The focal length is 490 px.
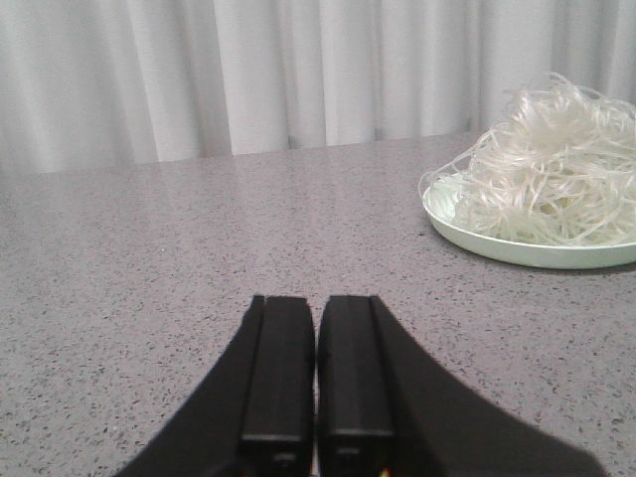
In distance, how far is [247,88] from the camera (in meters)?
0.675

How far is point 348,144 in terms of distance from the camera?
2.280 ft

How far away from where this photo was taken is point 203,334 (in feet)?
0.937

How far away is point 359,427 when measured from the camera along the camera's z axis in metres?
0.075

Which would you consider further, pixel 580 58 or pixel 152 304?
pixel 580 58

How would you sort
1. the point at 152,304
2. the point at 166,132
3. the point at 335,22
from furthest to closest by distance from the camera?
the point at 166,132 → the point at 335,22 → the point at 152,304

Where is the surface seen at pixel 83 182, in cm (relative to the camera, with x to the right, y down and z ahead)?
(-30.7, -4.5, 64.2)

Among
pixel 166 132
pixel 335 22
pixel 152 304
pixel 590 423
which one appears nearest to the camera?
pixel 590 423

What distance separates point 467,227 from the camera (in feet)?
1.196

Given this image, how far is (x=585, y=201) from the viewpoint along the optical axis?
1.044 ft

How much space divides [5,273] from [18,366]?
150 millimetres

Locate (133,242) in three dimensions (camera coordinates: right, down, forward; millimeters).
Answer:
(-162, 23, 428)

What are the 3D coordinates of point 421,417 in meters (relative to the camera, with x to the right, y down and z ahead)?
(0.014, 0.028, 0.068)

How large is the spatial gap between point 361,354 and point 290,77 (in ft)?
2.147

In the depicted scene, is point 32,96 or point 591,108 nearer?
point 591,108

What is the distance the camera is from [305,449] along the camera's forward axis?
72mm

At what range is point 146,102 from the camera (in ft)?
2.341

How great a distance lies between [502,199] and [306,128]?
43.8cm

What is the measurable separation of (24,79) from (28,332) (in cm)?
49.7

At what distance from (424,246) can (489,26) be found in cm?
46.0

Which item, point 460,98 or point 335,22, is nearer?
point 335,22

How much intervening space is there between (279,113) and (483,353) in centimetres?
52.4

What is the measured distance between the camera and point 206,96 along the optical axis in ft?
2.334
